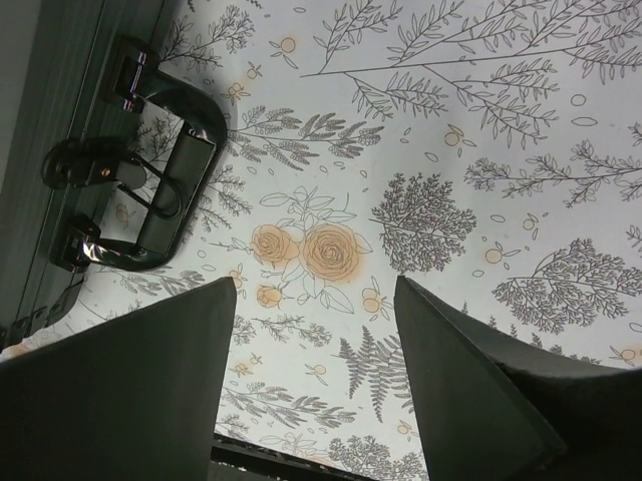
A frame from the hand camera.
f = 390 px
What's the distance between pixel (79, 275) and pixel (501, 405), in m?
Approximately 0.319 meters.
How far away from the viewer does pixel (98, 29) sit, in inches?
Approximately 7.5 inches.
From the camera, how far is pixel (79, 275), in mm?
Approximately 301 millimeters.
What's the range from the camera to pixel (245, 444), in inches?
Approximately 12.9 inches.
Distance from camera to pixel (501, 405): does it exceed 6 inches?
No.
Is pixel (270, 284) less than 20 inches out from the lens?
Yes.
